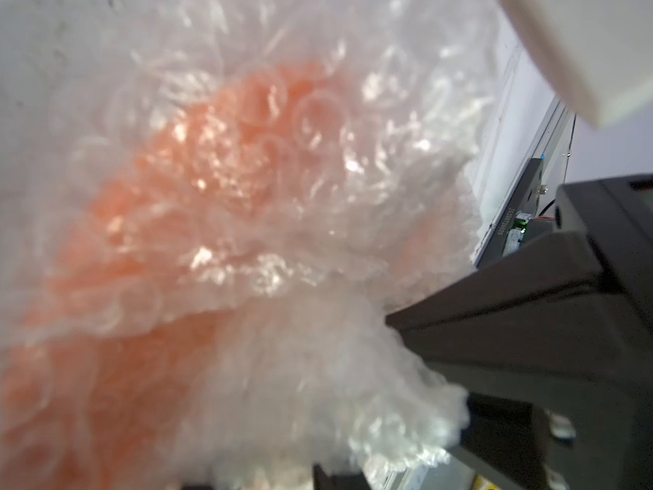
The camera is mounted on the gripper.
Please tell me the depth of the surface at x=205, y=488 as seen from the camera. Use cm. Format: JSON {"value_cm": 6.3}
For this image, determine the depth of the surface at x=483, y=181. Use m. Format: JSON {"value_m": 0.241}
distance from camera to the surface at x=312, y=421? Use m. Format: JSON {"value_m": 0.086}
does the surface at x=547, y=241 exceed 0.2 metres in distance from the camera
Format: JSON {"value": false}
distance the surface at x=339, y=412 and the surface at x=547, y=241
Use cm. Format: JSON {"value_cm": 7.8}
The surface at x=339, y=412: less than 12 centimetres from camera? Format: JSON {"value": true}
